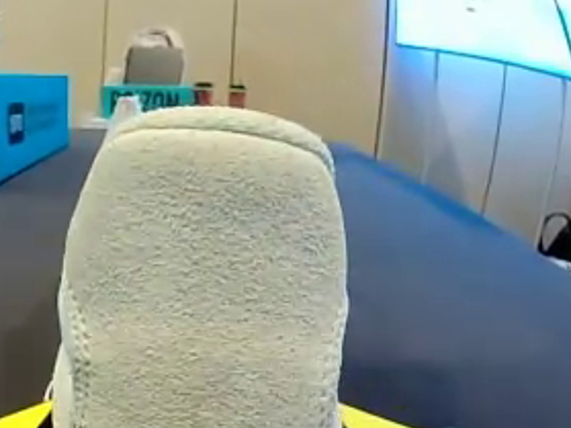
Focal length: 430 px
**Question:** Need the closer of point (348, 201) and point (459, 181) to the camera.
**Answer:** It looks like point (348, 201) is nearer.

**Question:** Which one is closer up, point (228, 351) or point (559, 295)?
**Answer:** Point (228, 351), by the look of it.

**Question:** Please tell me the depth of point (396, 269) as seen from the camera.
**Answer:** Roughly 34.4 cm.

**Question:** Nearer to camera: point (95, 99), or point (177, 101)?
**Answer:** Point (177, 101), by the look of it.

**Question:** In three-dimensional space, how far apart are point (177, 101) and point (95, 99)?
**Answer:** It's about 88.5 cm.

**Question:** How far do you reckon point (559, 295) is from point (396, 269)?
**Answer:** That's roughly 16.8 cm.

